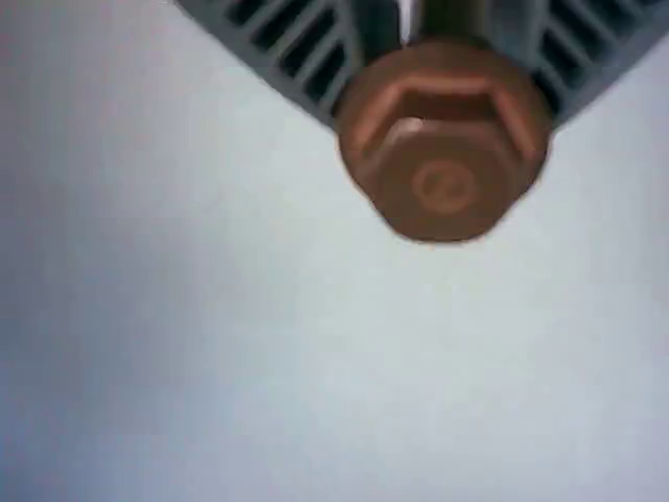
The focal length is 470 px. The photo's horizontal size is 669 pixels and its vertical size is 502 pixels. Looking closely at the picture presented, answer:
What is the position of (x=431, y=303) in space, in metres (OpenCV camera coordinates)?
(0.065, 0.036, 0.317)

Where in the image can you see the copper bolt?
(444, 152)

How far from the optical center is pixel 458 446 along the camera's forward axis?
29.3 cm

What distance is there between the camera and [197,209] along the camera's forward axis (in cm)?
34.2

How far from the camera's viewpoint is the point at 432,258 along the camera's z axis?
32.6cm

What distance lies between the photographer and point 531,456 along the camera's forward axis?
29.0cm

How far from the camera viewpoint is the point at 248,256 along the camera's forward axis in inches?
13.02

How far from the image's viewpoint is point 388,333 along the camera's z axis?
0.313m

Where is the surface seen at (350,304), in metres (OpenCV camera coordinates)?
(0.011, 0.037, 0.319)

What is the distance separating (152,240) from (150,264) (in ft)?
0.058

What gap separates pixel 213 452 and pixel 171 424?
0.033 metres

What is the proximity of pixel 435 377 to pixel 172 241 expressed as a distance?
0.203 m

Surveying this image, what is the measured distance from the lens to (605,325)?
12.21 inches

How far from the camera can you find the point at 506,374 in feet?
0.996

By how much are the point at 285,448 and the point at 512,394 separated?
5.78 inches
